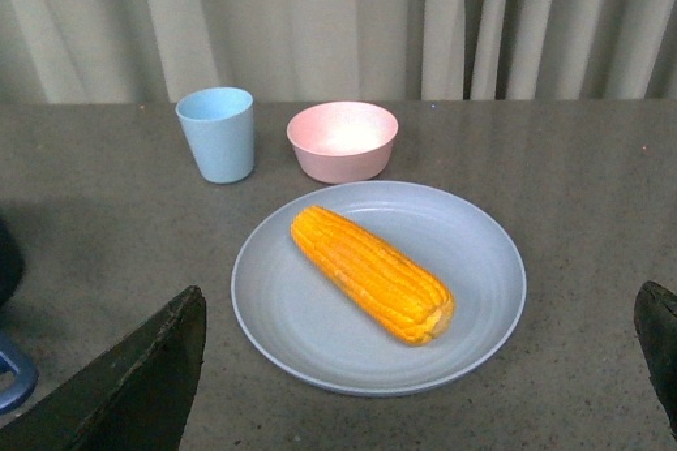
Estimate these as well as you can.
[request] Assuming x increases rightward, does the cup have a smaller x-coordinate than the image's centre pixel?
[reply] Yes
[request] Between saying the cup is on the photo's right and saying it is on the photo's left, which is the mistake, the first or the second?
[reply] The first
